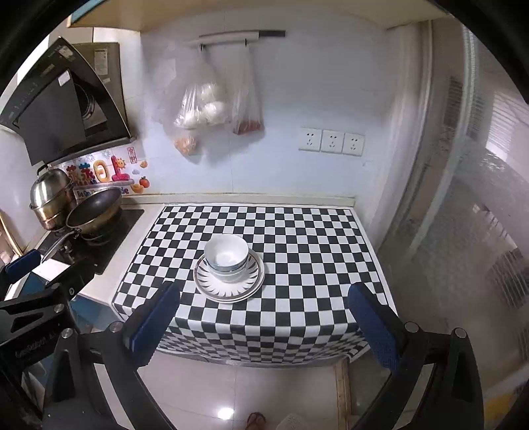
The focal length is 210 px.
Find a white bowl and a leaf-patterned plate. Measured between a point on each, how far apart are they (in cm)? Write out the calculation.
White bowl: pixel (224, 251), depth ≈ 55.9 cm
Leaf-patterned plate: pixel (221, 291), depth ≈ 55.5 cm
Difference in the image plane ≈ 11.8 cm
Depth difference = 55.9 - 55.5 = 0.4 cm
Total distance = √(difference in the image plane² + depth difference²) = √(11.8² + 0.4²) = 11.8 cm
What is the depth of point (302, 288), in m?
0.59
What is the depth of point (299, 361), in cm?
66.4
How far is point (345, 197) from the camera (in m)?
0.91
